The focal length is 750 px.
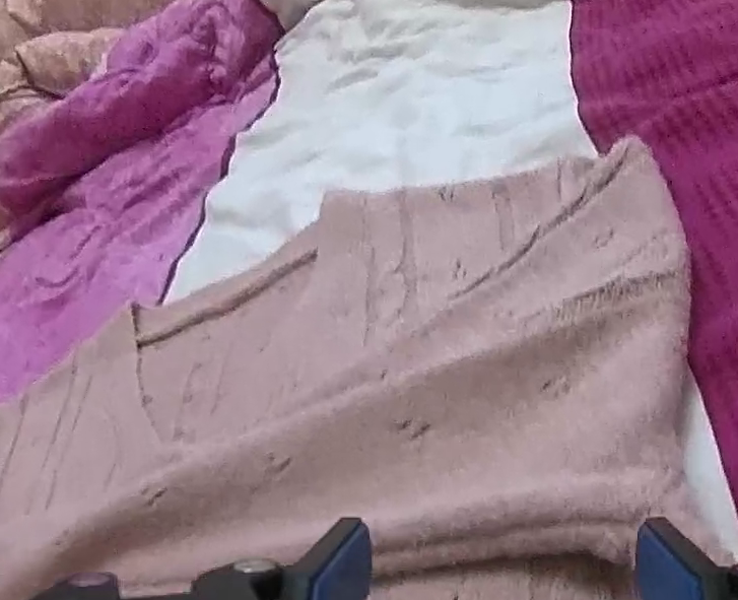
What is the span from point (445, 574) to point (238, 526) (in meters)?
0.087

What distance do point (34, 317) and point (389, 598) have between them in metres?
0.492

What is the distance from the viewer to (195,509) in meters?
0.264

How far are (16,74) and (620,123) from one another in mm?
967

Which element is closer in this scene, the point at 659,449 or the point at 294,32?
the point at 659,449

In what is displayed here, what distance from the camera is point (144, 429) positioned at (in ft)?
1.196

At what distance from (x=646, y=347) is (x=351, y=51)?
46.3 cm

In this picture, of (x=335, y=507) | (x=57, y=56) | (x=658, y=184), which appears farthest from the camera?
(x=57, y=56)

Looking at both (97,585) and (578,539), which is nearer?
(97,585)

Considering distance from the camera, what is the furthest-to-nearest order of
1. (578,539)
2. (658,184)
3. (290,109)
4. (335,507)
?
(290,109), (658,184), (335,507), (578,539)

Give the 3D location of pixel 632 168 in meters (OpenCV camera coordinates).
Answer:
(0.102, -0.053, 0.281)

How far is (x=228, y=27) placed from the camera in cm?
73.6

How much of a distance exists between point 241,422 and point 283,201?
0.607 ft

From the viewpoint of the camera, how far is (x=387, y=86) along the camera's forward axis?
0.515 metres

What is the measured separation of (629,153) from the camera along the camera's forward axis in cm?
28.4

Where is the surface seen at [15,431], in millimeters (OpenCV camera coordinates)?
(-229, 79, 440)

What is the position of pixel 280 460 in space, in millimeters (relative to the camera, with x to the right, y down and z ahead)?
(-32, 55, 259)

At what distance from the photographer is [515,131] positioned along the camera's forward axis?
38.4cm

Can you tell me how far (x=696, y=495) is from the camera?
18.1cm

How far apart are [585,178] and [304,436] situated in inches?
5.87

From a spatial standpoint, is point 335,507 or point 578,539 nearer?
point 578,539

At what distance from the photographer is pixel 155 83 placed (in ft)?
2.437

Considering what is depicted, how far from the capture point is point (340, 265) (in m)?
0.363
